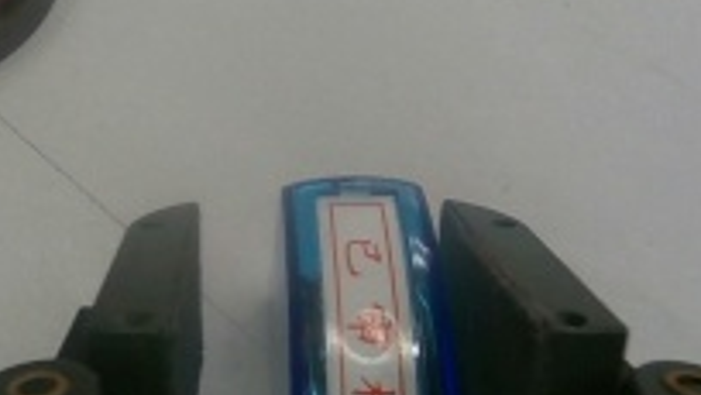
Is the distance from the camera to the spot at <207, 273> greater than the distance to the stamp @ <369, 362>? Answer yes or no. yes
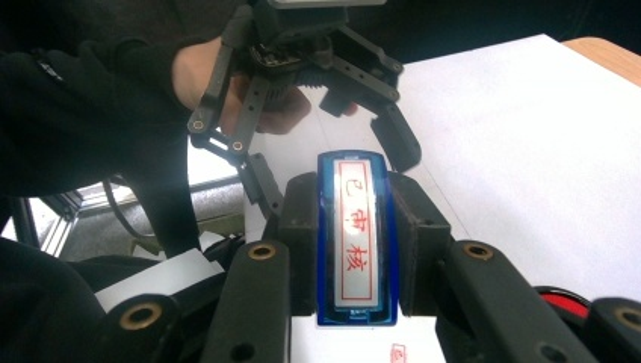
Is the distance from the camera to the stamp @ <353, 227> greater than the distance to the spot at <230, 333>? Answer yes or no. yes
